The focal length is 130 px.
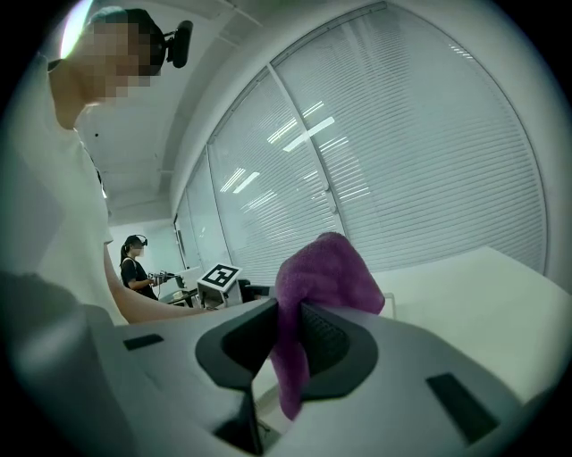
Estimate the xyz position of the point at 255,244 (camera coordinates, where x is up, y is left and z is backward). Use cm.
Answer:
(-11.6, 23.9, -100.2)

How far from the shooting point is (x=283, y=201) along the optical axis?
0.79 m

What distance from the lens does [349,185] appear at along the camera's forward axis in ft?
1.83

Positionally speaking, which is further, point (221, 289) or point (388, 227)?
point (388, 227)

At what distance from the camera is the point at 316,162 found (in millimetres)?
614

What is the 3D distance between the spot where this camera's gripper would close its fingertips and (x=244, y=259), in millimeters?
1096

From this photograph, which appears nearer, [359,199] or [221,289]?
[221,289]

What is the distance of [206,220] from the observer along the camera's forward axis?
1514 millimetres

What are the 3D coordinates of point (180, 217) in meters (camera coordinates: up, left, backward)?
(0.245, 2.244, -2.427)

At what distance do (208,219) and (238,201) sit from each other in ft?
2.19

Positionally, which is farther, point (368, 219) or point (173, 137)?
point (173, 137)

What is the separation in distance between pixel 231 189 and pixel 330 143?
2.816 feet

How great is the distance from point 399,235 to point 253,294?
0.58 meters

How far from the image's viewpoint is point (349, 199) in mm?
569

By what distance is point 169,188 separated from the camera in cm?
302.2

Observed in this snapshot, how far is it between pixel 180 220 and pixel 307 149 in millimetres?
2999

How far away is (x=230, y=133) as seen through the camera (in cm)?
102.8

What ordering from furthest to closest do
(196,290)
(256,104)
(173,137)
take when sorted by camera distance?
(173,137)
(196,290)
(256,104)

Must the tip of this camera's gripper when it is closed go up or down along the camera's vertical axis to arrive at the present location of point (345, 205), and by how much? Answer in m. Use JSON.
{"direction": "up", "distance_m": 0.159}

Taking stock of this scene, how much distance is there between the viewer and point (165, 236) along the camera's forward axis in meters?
2.96

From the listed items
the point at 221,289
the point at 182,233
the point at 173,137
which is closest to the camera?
the point at 221,289

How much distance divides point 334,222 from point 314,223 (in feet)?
0.37

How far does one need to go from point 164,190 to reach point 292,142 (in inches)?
171.59

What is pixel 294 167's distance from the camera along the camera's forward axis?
706 millimetres

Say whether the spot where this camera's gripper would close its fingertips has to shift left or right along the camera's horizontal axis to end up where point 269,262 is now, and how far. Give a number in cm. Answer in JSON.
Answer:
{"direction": "left", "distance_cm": 11.6}

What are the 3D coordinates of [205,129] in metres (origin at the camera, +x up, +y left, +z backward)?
(1.219, 1.002, -1.283)

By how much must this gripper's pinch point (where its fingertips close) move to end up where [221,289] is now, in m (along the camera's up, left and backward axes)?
(-0.048, 0.101, -0.093)
